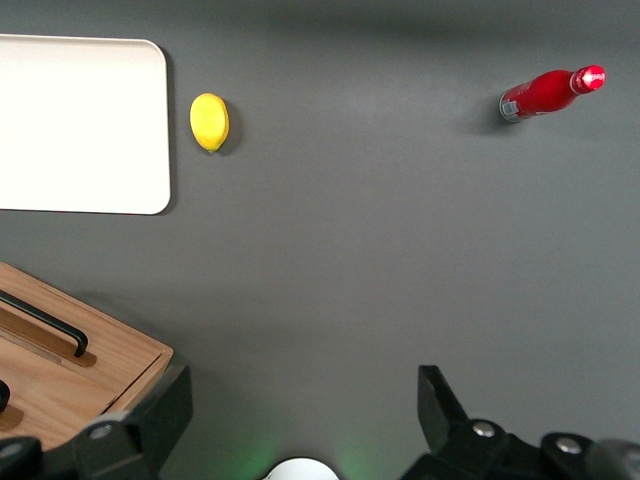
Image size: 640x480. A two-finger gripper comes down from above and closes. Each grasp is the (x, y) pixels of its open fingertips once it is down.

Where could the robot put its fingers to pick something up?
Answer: [[565, 65], [574, 106]]

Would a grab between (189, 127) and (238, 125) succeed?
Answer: Yes

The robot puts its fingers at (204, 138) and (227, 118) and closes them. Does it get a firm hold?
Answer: No

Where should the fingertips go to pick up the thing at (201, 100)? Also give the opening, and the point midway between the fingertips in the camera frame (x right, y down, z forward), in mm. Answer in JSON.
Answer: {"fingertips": [[189, 124], [236, 123]], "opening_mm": 74, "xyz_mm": [-176, -184, 606]}

